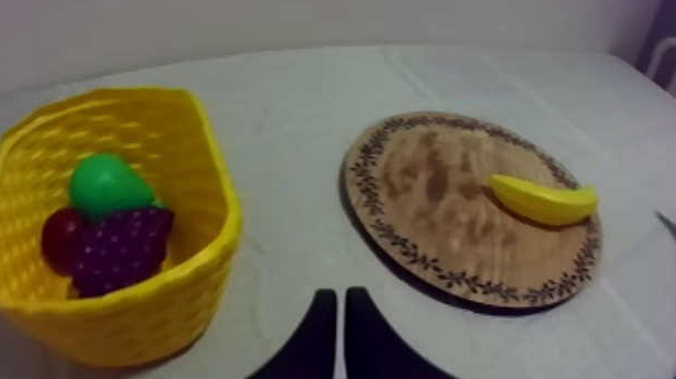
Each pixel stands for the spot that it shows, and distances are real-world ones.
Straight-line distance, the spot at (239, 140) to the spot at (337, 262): 19.5 cm.
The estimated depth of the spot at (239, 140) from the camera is 47.0 cm.
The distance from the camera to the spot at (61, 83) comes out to 51.0 cm.
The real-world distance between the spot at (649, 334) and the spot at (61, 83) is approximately 78.6 cm.
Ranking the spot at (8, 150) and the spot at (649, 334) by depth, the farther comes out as the spot at (649, 334).
